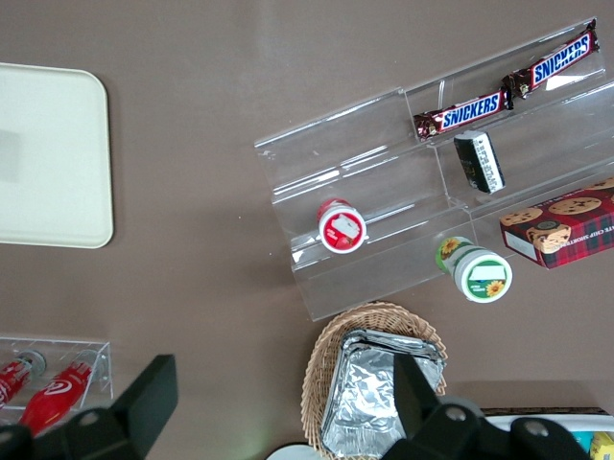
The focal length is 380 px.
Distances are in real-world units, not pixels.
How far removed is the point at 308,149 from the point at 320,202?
83 mm

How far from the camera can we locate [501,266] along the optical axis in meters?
0.36

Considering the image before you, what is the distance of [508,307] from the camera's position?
63.8 centimetres

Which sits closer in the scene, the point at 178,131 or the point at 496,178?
the point at 496,178

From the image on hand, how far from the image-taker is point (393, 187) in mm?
589

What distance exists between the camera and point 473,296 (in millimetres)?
369

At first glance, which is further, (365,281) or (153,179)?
(153,179)

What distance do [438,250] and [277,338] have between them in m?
0.33

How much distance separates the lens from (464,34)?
1.773 feet

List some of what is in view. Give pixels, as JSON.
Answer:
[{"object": "cream tray", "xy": [47, 154]}]

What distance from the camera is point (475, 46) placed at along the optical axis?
0.54 m

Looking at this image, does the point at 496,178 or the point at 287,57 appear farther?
the point at 287,57

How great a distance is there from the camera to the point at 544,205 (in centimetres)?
44.0

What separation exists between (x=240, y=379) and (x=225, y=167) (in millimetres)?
364

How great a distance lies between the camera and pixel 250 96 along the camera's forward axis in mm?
550

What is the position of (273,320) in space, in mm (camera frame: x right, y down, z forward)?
(-65, 157, 636)

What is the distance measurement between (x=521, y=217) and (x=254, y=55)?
407mm

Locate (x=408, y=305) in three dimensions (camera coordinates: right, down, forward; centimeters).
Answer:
(15.9, 13.0, 63.4)
